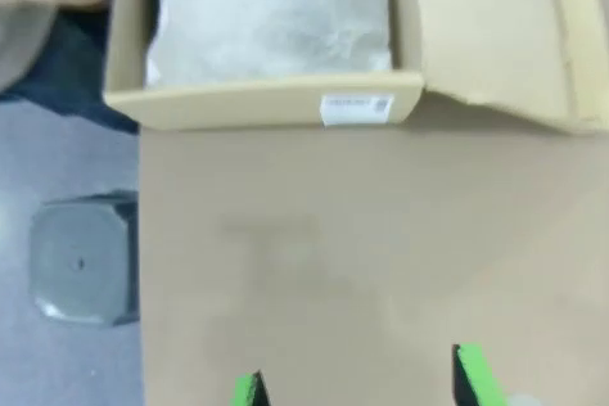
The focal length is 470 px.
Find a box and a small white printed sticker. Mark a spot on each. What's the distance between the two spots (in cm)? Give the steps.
Box: at (499, 28), depth ≈ 30.6 cm
Small white printed sticker: at (342, 109), depth ≈ 32.6 cm
Gap across the image ≈ 14.3 cm
Depth gap = 32.6 - 30.6 = 2.0 cm
Total distance = √(gap across the image² + depth gap²) = √(14.3² + 2.0²) = 14.4 cm
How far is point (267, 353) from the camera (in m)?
0.41
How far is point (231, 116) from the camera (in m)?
0.35
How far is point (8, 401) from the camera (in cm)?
144.0
